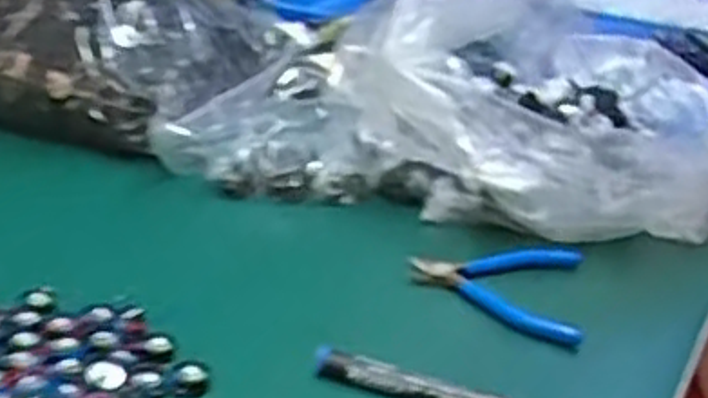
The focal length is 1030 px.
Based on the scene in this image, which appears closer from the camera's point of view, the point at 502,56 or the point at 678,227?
the point at 678,227

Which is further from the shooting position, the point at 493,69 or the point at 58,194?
the point at 493,69

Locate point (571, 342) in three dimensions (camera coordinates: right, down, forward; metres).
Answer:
(0.135, 0.089, 0.637)

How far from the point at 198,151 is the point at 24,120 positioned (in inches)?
6.75

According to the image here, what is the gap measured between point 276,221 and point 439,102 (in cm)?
15.9

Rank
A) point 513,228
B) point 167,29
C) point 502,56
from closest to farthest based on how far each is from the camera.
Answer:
1. point 513,228
2. point 167,29
3. point 502,56

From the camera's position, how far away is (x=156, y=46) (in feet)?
2.739

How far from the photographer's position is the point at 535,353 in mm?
659

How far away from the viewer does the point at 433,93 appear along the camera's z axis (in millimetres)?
744

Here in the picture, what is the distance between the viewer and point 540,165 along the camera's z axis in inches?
28.66

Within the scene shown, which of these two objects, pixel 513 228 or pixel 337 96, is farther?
pixel 337 96

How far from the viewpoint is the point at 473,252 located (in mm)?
801

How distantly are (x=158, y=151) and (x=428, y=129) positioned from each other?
0.203 metres

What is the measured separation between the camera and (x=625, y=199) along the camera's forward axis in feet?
2.528

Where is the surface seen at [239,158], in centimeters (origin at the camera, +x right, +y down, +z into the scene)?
(-8.7, -3.1, 79.1)

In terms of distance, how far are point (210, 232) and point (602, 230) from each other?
0.295m

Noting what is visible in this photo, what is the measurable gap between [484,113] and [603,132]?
4.09 inches

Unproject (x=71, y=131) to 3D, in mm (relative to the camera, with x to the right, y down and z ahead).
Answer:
(-227, -55, 837)

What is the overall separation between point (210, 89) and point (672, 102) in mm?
399

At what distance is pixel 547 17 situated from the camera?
93.4 centimetres

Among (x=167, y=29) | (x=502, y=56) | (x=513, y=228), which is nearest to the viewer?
(x=513, y=228)

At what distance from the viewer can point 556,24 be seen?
0.934m

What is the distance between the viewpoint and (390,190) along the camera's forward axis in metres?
0.830
